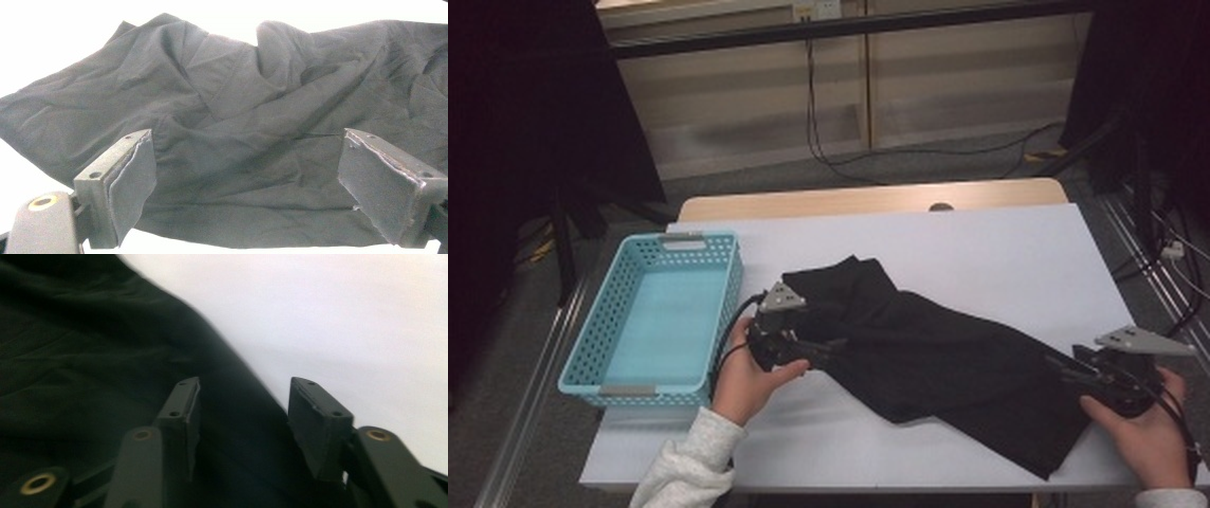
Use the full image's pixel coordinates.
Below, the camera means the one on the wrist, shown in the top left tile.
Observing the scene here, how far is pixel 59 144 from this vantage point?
152mm

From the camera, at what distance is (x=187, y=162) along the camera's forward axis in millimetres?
152

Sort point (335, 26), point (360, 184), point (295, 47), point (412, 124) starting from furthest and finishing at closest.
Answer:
point (335, 26) > point (295, 47) > point (412, 124) > point (360, 184)

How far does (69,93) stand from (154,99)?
65 mm

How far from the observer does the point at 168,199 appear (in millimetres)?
126

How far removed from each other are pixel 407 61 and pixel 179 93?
0.835ft

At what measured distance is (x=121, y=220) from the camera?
0.07 metres

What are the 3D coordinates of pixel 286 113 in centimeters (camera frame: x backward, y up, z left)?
(-18.6, 1.0, -5.2)

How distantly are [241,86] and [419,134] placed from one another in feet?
0.53

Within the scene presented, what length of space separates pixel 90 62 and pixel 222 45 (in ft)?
0.40

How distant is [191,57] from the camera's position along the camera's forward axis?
217 millimetres

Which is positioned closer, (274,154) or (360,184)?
(360,184)

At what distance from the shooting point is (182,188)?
0.437ft

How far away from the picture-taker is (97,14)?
238 mm

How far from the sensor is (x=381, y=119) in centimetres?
20.6

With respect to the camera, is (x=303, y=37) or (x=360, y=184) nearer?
(x=360, y=184)

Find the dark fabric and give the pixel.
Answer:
(249, 138)

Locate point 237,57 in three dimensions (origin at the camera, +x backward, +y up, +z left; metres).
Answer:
(-0.225, 0.068, -0.015)
